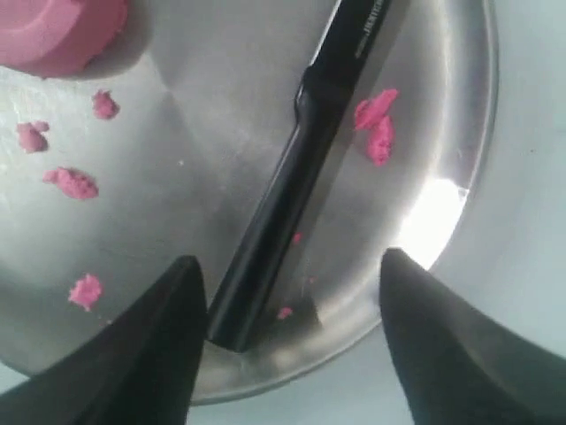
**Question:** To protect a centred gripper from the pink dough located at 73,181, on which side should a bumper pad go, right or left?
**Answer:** left

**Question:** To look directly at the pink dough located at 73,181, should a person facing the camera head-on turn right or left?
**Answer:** right

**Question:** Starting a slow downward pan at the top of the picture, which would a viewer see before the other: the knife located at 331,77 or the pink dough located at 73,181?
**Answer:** the knife

